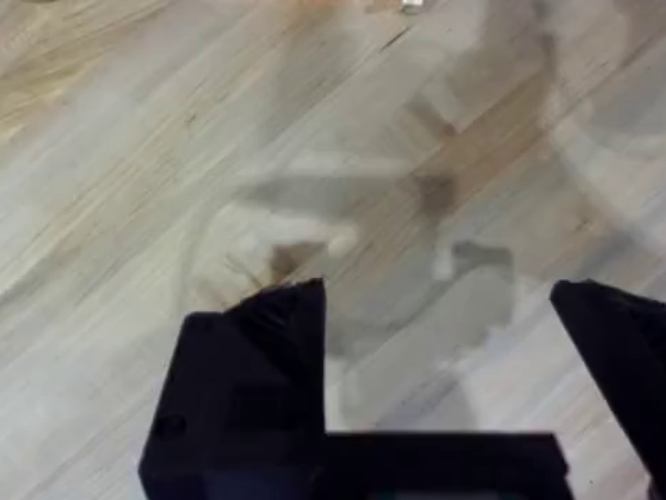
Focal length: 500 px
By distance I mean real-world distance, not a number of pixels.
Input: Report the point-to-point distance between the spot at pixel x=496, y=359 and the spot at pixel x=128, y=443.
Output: 0.306 metres
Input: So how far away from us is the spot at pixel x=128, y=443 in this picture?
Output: 0.407 metres
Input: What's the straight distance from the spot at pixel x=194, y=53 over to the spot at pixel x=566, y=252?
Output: 0.338 metres
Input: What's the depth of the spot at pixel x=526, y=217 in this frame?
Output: 0.409 metres
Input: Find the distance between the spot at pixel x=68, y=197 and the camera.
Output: 0.405 metres
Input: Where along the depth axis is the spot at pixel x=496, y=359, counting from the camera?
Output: 0.409 metres
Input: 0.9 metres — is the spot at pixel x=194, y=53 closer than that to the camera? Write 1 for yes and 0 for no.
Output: 1
